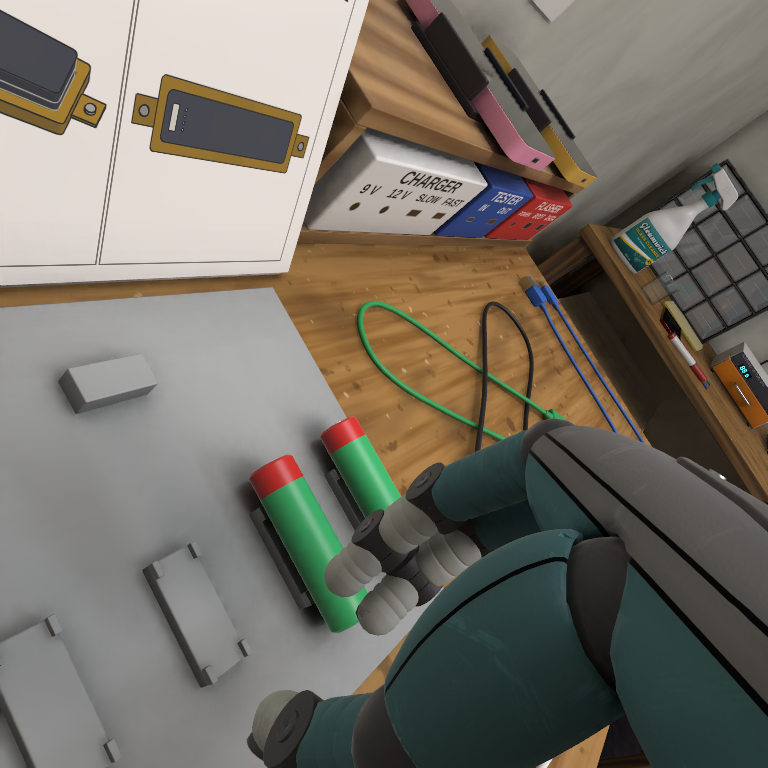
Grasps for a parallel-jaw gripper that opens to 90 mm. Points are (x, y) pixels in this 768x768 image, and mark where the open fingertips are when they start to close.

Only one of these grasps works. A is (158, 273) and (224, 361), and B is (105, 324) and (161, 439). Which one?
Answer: B

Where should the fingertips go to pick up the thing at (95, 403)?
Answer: [[82, 342], [131, 431]]

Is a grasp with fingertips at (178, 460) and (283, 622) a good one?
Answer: No

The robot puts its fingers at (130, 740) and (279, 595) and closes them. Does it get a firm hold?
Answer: No

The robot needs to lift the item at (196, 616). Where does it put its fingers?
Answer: [[160, 521], [228, 713]]

